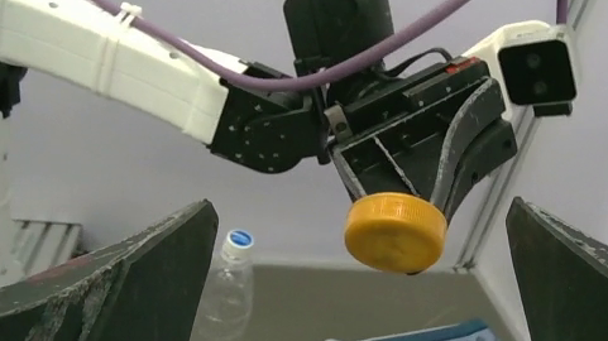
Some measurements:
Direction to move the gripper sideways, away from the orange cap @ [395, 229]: left.
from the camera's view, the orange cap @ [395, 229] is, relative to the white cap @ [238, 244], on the right.
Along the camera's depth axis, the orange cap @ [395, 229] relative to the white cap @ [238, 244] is closer.
